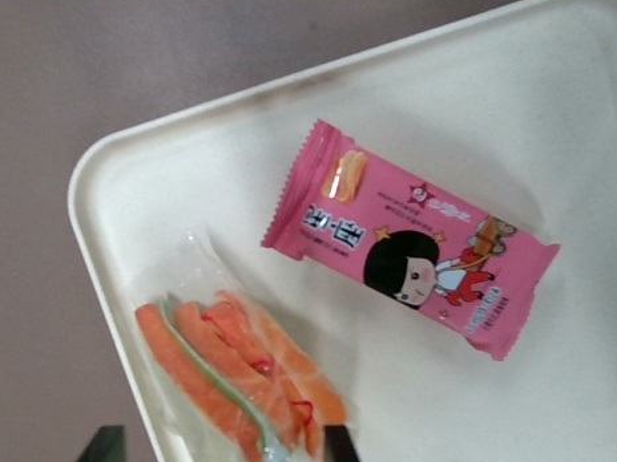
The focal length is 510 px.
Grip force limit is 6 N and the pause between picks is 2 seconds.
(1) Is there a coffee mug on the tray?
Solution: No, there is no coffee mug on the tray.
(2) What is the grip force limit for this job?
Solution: 6 N
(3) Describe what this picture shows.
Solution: A pink wrapper with a cartoon girl on it and a clear bag of orange pieces lie on a white tray, with dark gripper tips at the bottom edge.
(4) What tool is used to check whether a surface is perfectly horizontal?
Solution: A spirit level
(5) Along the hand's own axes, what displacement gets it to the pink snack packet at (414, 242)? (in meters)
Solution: right 0.072 metres, up 0.056 metres, forward 0.060 metres
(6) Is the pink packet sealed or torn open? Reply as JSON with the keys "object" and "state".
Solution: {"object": "pink packet", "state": "sealed"}
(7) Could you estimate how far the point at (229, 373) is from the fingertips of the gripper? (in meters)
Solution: roughly 0.077 metres
